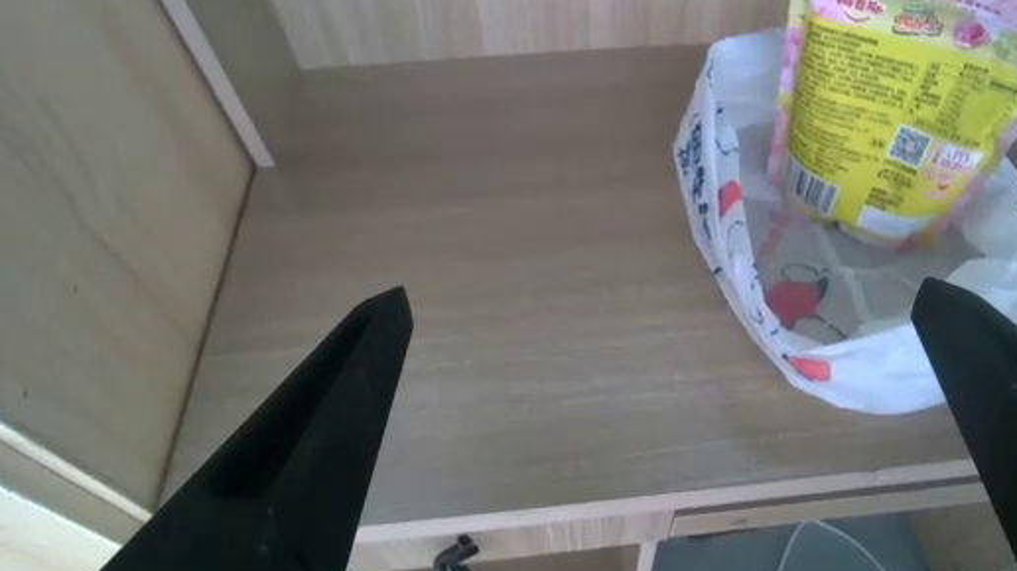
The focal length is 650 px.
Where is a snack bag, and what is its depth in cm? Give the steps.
Location: (921, 56)
Opposite edges: (782, 70), (1015, 139)
Size in pixels = √((1015 − 782)² + (139 − 70)²) = 243 px
Real size ≈ 15.9 cm
Depth = focal length × real size ÷ size in pixels = 650 × 15.9 ÷ 243 = 42.5 cm
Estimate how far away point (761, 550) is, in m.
1.083
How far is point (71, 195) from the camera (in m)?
0.352
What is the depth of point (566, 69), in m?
0.648
